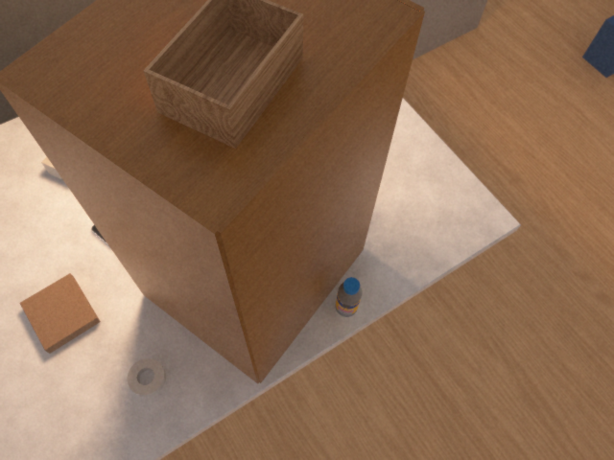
z offset the box at (59, 312) from the bin at (225, 65): 495 millimeters
the bottle at (348, 297) camera distance: 1005 millimeters
3D distance between the bottle at (348, 297) and pixel (128, 291): 450 millimeters
pixel (129, 383) depth estimate: 999 millimeters
pixel (275, 397) observed depth: 1663 millimeters
deeper of pixel (345, 348) and pixel (385, 249): pixel (345, 348)
pixel (128, 291) depth from viewpoint: 1102 millimeters
the box at (59, 312) to pixel (129, 383) straight line: 203 millimeters
